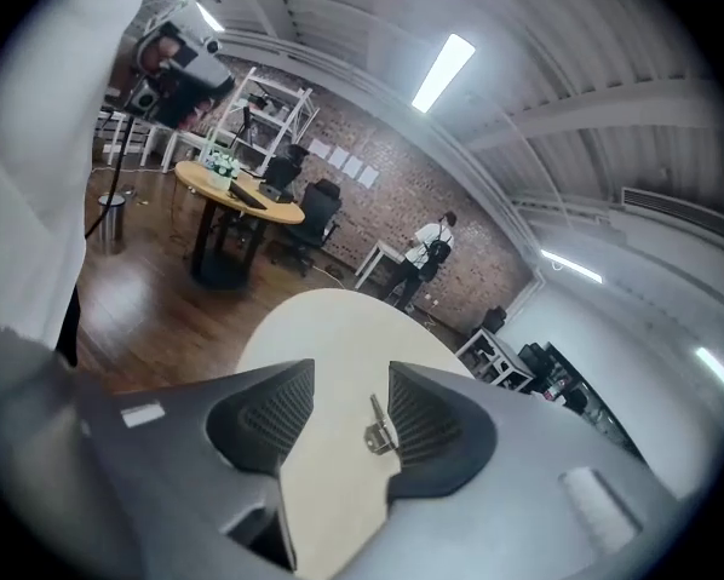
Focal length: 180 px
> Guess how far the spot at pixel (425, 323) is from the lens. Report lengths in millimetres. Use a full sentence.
From the lens, the spot at pixel (425, 323) is about 2844 mm away.
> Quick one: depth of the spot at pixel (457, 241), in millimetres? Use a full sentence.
The range from the camera to the spot at pixel (457, 241) is 2536 mm.
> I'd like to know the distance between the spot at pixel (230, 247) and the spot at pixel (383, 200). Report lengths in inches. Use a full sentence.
The distance separating the spot at pixel (230, 247) and the spot at pixel (383, 200) is roughly 73.7 in.
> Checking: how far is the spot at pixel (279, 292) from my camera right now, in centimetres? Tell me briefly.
The depth of the spot at pixel (279, 292) is 129.8 cm.
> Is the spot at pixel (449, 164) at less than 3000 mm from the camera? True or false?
True.
